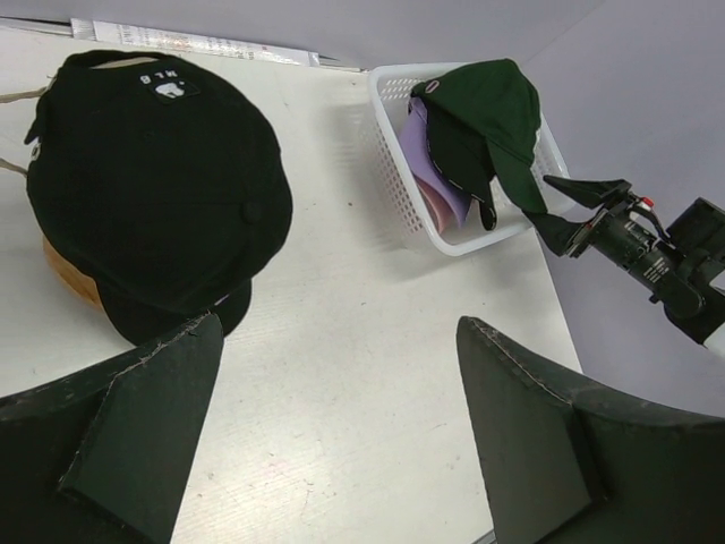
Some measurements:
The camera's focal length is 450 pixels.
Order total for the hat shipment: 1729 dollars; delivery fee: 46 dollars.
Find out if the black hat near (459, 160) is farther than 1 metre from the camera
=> no
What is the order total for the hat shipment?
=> 1729 dollars
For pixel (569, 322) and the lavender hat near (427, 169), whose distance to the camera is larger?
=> Pixel (569, 322) is more distant.
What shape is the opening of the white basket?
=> A rectangle with rounded corners
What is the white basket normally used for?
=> It is normally used for holding and storing small items.
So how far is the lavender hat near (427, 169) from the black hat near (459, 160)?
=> About 0.046 metres.
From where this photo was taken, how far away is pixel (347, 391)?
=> 0.549 metres, roughly.
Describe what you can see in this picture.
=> A black cap sits at the left of a white table, while another robot gripper holds a dark green cap over a white plastic basket with more hats in it, and your own dark gripper fingers show at the bottom.
